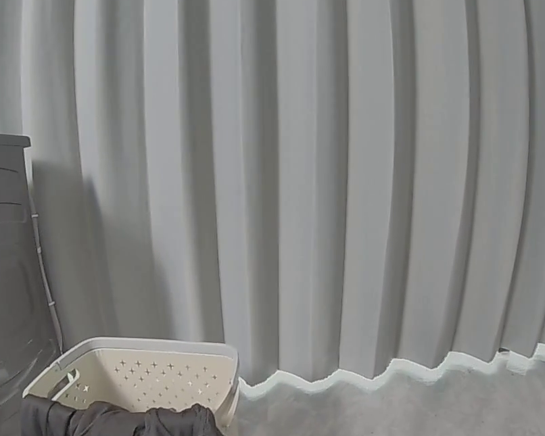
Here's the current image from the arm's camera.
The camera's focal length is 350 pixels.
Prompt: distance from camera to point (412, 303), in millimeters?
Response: 1100 millimeters

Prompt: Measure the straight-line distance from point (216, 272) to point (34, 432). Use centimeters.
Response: 69 centimeters

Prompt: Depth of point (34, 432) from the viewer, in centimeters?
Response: 44 centimeters

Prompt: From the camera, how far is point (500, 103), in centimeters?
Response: 100 centimeters

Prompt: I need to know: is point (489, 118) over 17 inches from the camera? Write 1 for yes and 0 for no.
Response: 1

